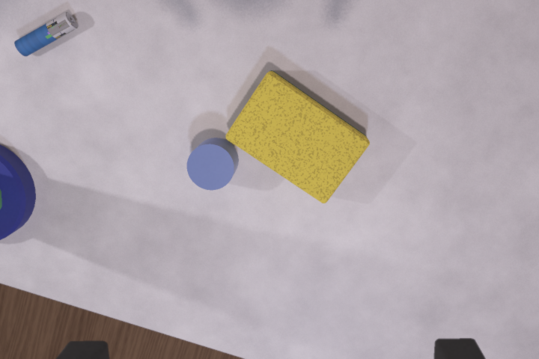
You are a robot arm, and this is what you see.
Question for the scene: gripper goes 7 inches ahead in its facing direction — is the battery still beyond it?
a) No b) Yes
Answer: b
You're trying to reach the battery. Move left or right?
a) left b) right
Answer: a
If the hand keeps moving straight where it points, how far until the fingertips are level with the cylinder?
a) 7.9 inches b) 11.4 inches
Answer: b
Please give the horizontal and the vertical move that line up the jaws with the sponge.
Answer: 0.1 inches right; 0.3 inches up
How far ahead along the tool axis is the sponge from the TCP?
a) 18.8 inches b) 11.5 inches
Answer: b
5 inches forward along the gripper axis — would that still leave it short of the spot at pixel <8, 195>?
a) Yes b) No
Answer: a
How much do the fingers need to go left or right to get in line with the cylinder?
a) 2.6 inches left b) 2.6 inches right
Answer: a
